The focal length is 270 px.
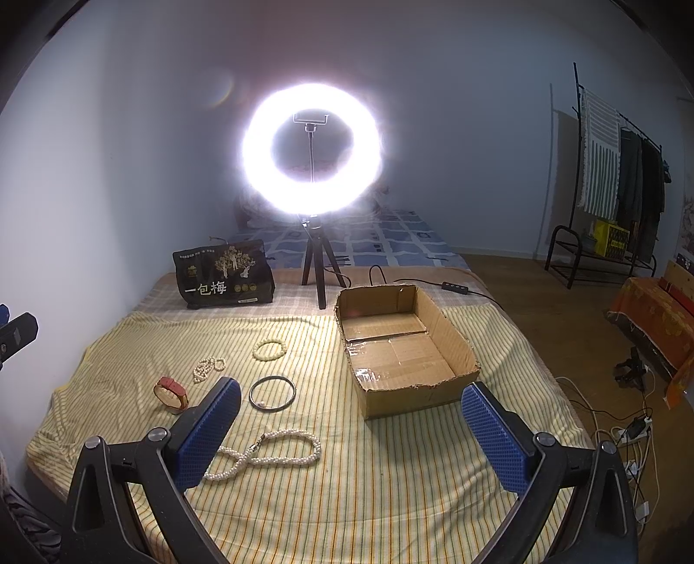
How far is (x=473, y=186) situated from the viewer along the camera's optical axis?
166.6cm

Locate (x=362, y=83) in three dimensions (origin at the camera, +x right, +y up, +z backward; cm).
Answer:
(9.0, 145.0, -133.3)

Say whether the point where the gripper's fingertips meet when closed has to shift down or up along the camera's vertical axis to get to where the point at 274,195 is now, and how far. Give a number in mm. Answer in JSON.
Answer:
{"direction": "up", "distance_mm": 257}

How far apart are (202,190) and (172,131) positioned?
308mm

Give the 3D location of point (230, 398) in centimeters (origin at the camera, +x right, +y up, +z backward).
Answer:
(-4.8, -3.9, -9.5)

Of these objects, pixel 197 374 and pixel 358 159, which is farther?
pixel 358 159

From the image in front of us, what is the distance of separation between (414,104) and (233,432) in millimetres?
1948

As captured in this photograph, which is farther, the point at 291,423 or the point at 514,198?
the point at 514,198

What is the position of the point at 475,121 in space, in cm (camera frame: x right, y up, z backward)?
(89.1, 127.1, -141.0)

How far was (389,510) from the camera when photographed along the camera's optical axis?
0.219m

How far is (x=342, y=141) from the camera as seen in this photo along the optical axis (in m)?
0.470

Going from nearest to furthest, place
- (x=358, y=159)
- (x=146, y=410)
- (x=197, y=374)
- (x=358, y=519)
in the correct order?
1. (x=358, y=519)
2. (x=146, y=410)
3. (x=197, y=374)
4. (x=358, y=159)

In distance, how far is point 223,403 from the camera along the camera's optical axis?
8.9cm

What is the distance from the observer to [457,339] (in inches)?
15.49

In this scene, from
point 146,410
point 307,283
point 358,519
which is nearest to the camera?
point 358,519

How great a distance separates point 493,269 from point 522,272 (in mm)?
250

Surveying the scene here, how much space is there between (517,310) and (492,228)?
2.910 ft

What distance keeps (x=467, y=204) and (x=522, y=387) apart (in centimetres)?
172.9

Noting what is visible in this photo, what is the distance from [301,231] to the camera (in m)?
1.210

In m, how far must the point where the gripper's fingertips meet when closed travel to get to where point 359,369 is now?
0.288

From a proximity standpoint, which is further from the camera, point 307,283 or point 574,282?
point 574,282

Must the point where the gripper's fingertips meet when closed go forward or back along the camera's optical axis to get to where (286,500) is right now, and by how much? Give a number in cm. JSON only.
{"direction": "forward", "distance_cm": 10.0}

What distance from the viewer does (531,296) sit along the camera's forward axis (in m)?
1.330

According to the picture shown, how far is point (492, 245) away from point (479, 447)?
1.990m

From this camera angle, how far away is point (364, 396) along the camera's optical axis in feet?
0.985

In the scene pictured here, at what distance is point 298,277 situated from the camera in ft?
2.396

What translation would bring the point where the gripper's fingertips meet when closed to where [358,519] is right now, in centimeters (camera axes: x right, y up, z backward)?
(0.9, -19.3, -8.2)
